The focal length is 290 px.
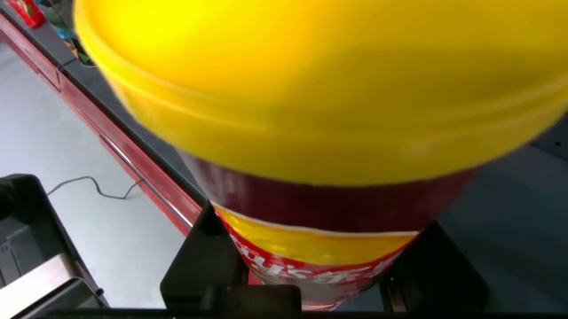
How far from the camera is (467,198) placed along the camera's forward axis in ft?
0.95

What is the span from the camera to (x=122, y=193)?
1342 millimetres

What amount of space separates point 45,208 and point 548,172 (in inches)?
30.22

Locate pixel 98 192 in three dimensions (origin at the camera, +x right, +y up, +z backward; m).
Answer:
(-0.876, -0.159, -1.372)

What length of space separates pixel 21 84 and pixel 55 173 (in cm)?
84.2

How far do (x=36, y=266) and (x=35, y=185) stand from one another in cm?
16.5

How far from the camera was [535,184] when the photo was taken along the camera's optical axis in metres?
0.30

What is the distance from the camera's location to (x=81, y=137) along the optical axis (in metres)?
1.54

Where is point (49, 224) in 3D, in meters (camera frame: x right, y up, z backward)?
(-0.427, -0.120, -0.528)

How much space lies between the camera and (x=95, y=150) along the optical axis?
4.885ft

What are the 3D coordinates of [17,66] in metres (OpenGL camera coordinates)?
(-1.767, 0.617, -1.928)

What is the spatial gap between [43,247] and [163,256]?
71.8 cm

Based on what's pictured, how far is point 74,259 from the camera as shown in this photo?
19.25 inches

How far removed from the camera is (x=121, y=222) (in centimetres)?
128.0

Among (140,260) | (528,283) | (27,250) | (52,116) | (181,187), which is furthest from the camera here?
(52,116)

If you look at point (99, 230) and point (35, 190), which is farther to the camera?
point (99, 230)

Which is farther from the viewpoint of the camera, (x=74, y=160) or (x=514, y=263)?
(x=74, y=160)

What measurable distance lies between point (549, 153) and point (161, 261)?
48.32 inches

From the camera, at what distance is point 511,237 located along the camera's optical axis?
0.27m

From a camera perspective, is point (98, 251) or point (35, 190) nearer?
point (35, 190)

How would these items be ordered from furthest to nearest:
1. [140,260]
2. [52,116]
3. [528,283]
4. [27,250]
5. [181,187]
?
[52,116], [140,260], [27,250], [181,187], [528,283]

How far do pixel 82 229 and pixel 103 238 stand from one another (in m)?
0.12

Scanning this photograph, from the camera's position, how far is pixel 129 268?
3.848ft
